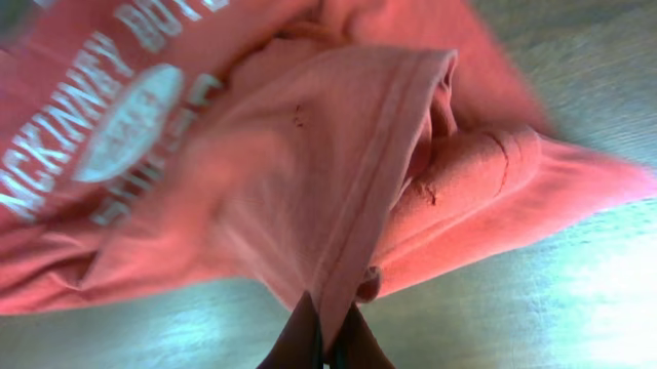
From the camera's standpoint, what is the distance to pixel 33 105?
0.32 meters

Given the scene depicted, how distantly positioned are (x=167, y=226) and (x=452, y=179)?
25.5 cm

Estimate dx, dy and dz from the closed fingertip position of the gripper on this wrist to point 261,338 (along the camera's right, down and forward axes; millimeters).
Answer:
(-64, 122, 238)

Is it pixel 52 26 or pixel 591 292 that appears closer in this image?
pixel 591 292

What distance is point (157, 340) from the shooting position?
0.37 metres

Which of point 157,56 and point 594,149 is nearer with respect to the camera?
point 594,149

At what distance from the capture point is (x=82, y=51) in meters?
0.30

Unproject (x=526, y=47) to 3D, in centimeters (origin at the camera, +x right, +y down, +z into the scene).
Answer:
(14.1, -9.5, 23.1)

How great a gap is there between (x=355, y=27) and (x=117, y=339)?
0.43 meters

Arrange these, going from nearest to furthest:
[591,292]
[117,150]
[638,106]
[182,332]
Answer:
[638,106] → [591,292] → [117,150] → [182,332]

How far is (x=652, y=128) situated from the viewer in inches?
8.67

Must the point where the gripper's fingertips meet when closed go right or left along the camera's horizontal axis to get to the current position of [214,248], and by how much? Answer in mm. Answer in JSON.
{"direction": "left", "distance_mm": 105}

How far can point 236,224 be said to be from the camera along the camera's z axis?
0.914ft

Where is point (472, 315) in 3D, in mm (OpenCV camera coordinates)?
(121, 109, 273)

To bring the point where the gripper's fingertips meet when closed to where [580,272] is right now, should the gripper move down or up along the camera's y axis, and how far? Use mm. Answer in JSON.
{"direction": "down", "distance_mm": 32}

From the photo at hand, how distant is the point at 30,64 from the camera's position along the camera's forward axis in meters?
0.31

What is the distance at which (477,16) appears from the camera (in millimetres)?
236

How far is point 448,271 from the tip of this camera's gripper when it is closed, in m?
0.21

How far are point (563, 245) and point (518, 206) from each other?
0.160 ft

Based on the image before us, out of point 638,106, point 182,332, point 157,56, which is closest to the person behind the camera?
point 638,106

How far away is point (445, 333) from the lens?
282 mm

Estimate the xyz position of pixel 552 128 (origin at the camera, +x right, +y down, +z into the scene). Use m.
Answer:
(0.162, -0.039, 0.235)

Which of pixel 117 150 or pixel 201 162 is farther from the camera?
pixel 117 150

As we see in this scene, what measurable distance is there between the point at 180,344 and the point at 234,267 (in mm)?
131

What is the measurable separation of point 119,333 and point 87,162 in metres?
0.20

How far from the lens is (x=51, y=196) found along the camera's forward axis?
345 mm

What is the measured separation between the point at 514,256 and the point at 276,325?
22.2 cm
